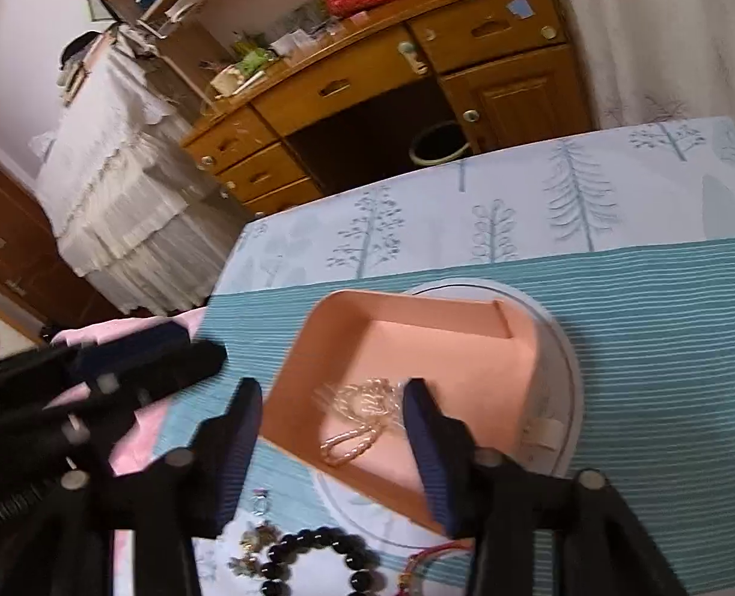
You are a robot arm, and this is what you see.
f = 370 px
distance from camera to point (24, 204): 207.2 centimeters
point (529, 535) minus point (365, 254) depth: -30.5 centimeters
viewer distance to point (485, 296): 26.6 centimeters
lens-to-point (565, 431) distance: 18.6 centimeters
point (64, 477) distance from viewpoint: 5.6 centimeters
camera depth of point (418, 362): 26.5 centimeters
